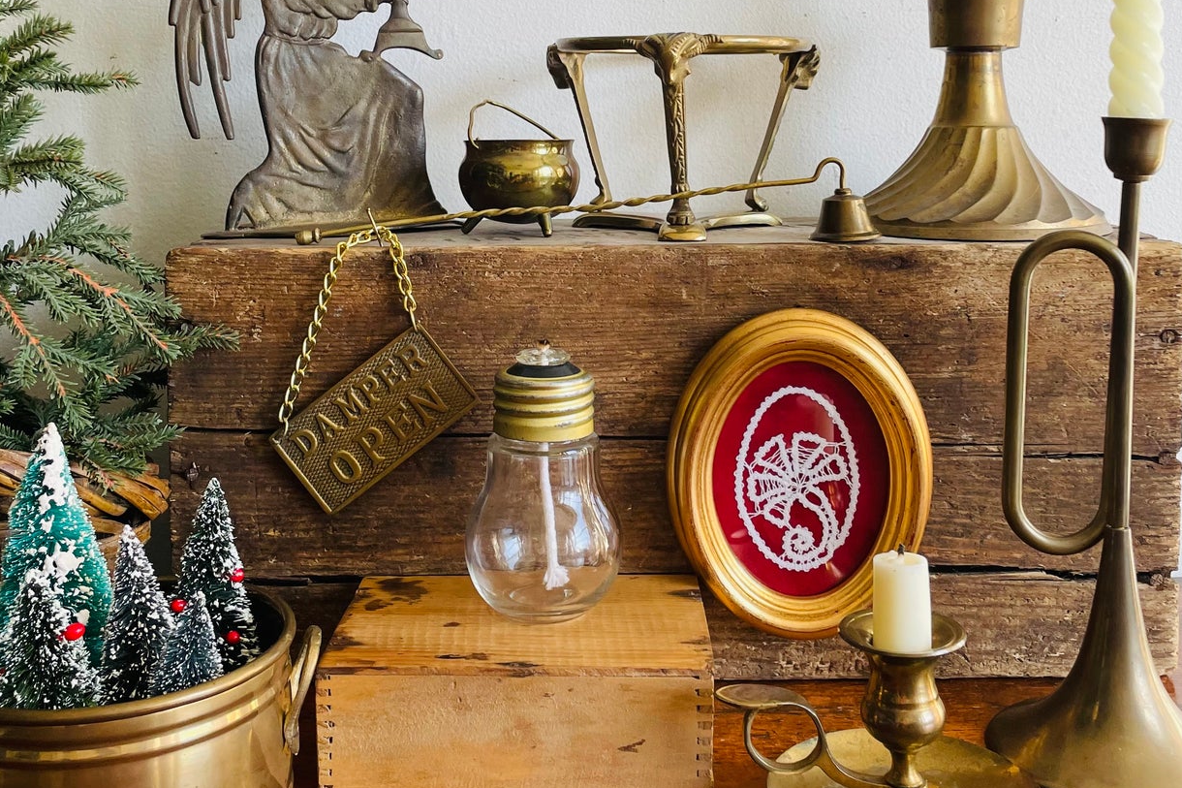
The estimated depth of the brass angel figurine from the camera is 0.789 meters.
As the crow flies, the wooden box with dovetail joints seen at (515, 693) to the wood plank of crate seen at (646, 383) is 0.151 meters.
From where the picture was taken, the slender brass candlestick seen at (1112, 659) is about 0.662 meters away.
Going straight from pixel (650, 545) to the slender brass candlestick seen at (1112, 659) covers 0.200 meters.
Seen from the camera, the wooden box with dovetail joints lies at a depth of 0.655 meters.
